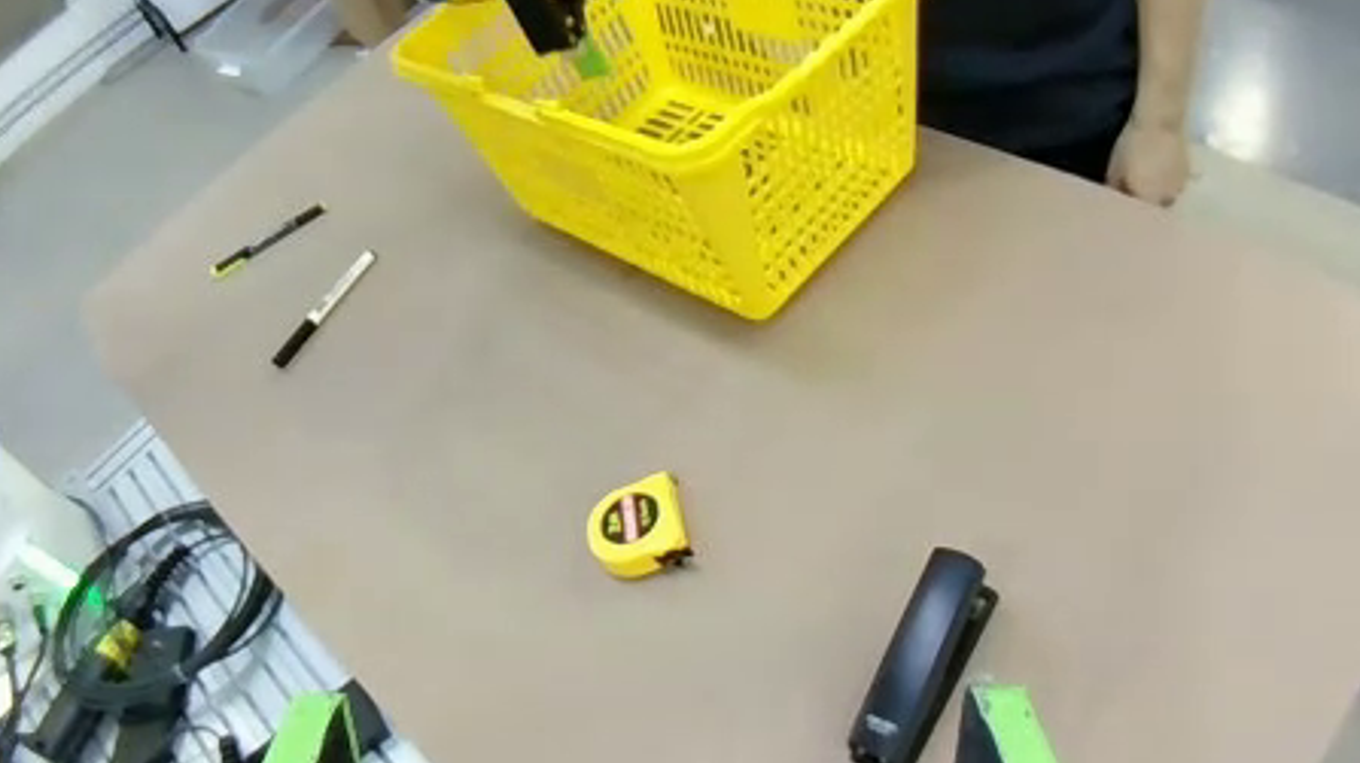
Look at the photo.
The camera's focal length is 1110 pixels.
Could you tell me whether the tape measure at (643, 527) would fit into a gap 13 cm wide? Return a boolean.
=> true
